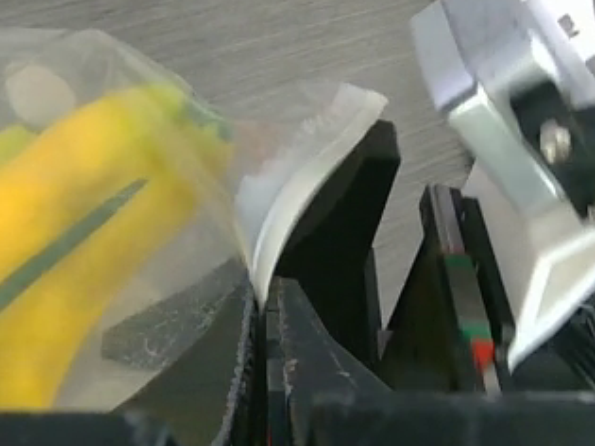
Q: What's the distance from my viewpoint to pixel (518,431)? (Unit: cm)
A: 3.4
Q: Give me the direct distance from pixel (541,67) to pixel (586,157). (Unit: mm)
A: 21
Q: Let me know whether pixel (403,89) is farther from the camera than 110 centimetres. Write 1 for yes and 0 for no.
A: 0
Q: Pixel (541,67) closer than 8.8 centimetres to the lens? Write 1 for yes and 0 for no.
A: 0
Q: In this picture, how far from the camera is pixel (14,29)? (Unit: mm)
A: 335
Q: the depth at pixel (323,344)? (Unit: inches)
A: 4.1
